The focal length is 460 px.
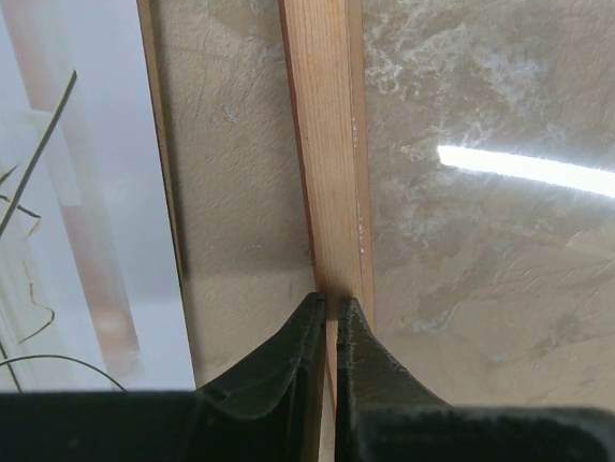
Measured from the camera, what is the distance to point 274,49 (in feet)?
0.402

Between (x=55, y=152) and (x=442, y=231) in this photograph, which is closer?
(x=55, y=152)

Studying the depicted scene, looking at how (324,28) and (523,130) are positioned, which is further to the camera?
(523,130)

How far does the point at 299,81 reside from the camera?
0.116 m

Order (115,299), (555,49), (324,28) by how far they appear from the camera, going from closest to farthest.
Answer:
1. (324,28)
2. (555,49)
3. (115,299)

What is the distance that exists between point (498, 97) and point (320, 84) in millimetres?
60

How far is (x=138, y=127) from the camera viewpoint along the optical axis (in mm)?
124

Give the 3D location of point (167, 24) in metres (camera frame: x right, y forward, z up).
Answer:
(-0.034, 0.117, 0.051)

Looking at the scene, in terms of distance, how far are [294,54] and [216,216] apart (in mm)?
57

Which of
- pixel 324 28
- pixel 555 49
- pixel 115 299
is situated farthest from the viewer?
pixel 115 299

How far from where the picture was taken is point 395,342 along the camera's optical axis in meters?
0.189

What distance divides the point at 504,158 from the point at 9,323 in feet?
0.548

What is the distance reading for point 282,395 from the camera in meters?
0.072

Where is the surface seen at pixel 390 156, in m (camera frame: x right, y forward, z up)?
(0.026, 0.143, 0.023)

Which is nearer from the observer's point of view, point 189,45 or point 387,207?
point 189,45

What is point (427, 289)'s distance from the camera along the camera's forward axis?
176mm

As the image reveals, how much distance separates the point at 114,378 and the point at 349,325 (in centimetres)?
10.2

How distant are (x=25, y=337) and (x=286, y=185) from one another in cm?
9.6

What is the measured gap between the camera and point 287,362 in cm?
9.0

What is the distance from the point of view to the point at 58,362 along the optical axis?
0.536 feet

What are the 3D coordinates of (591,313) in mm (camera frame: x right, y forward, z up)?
(132, 200, -38)

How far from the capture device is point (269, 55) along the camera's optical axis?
0.403 ft
